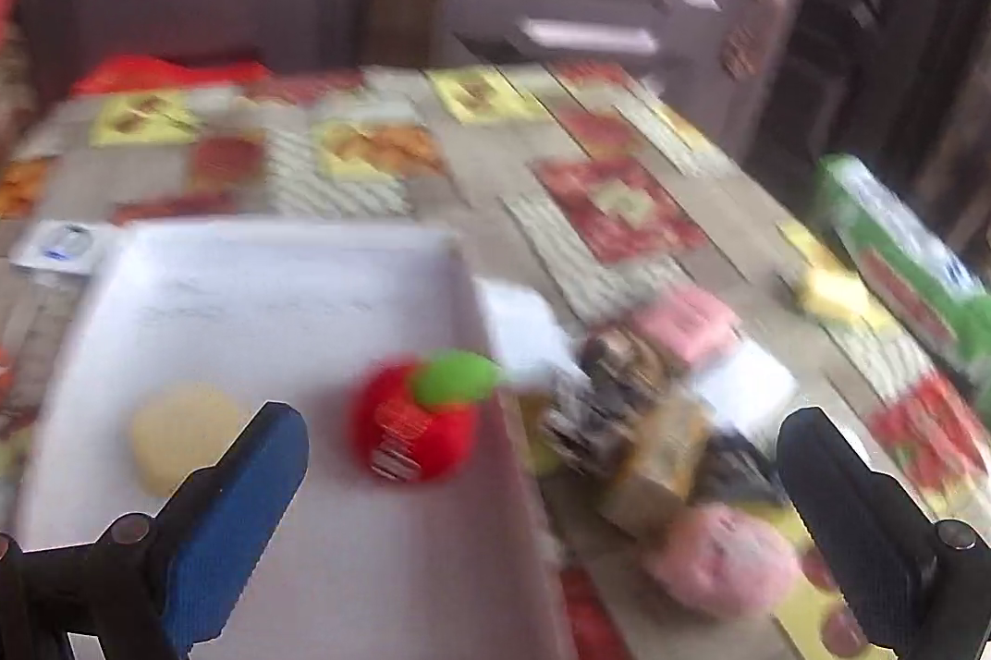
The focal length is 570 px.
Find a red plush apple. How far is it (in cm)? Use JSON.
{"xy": [415, 426], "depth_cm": 26.4}
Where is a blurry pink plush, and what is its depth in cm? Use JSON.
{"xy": [723, 556], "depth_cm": 24.2}
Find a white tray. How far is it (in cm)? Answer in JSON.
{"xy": [400, 617], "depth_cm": 22.6}
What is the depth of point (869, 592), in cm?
6.6
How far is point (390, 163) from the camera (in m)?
0.53
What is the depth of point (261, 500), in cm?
8.5
